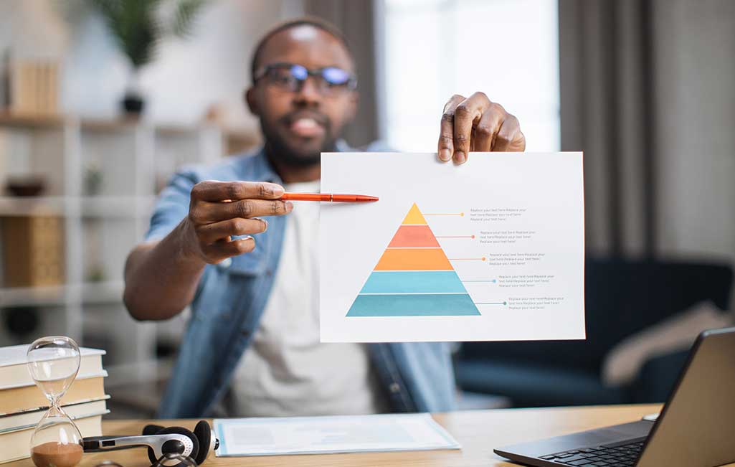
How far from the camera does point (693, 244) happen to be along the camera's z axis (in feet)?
12.2

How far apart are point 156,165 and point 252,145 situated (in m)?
0.63

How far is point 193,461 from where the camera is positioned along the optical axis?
0.96 metres

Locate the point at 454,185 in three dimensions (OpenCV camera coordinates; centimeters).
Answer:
(13, -7, 111)

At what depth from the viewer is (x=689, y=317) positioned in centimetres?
311

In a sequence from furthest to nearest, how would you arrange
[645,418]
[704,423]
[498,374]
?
1. [498,374]
2. [645,418]
3. [704,423]

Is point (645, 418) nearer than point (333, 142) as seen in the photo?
Yes

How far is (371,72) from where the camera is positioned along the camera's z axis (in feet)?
15.5

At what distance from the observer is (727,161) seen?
11.8ft

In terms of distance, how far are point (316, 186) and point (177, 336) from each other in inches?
110

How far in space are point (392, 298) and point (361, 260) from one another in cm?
7

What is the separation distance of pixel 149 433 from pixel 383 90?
12.5 ft

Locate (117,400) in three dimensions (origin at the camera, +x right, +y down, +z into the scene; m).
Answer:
(-1.34, 0.89, 3.92)

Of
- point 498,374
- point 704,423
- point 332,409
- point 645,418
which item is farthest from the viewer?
point 498,374

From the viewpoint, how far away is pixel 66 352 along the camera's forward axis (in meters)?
0.97

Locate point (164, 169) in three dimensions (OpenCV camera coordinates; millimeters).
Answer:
(-1236, -389, 4469)

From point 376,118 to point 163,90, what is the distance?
1.35 meters

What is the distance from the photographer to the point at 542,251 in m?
1.12

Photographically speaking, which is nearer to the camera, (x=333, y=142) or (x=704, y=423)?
(x=704, y=423)

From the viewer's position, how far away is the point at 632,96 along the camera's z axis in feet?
12.4

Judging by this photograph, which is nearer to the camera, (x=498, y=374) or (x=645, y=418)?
(x=645, y=418)

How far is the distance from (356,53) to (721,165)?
2.30 meters

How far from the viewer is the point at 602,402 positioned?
10.3ft
